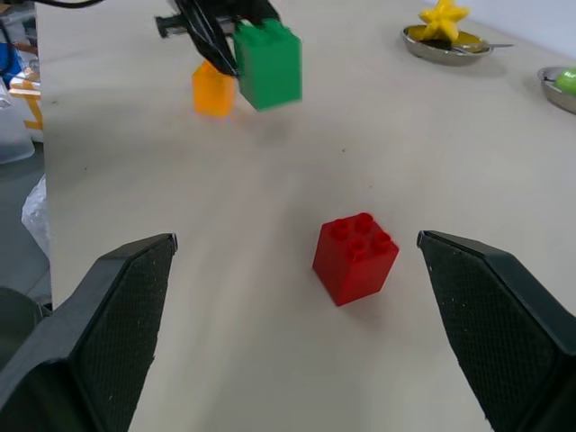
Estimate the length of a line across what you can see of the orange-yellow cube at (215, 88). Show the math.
Actual size ≈ 3.8 cm
Edges: (193, 88), (233, 88)
Size in the image = 233 - 193 = 40 px
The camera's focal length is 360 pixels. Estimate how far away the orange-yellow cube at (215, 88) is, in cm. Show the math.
Depth = focal length × actual size / size in the image = 360 × 3.8 / 40 = 34.2 cm
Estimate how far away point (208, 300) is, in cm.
20.0
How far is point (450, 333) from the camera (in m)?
0.087
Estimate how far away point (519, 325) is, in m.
0.064
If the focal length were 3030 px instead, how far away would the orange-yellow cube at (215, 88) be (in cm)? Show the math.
Depth = focal length × actual size / size in the image = 3030 × 3.8 / 40 = 287.9 cm
